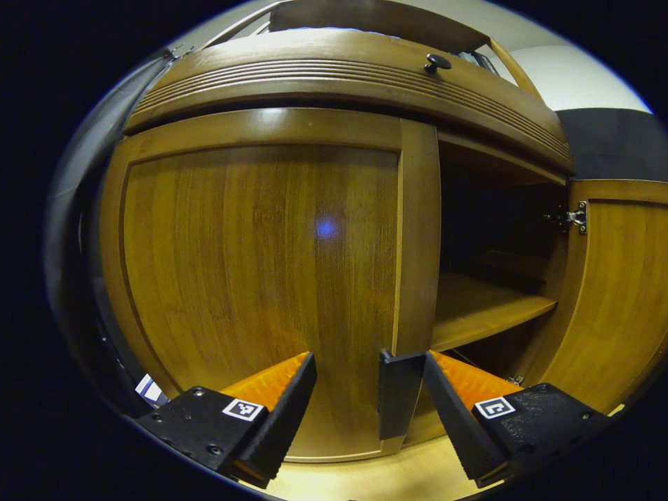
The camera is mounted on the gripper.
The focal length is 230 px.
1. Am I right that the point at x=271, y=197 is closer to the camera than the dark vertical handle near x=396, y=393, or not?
Yes
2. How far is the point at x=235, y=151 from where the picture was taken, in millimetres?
114 mm
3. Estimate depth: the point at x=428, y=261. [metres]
0.144 m
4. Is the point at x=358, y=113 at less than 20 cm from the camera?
Yes
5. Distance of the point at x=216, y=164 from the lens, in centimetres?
11.3 cm
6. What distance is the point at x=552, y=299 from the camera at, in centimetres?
20.8 cm
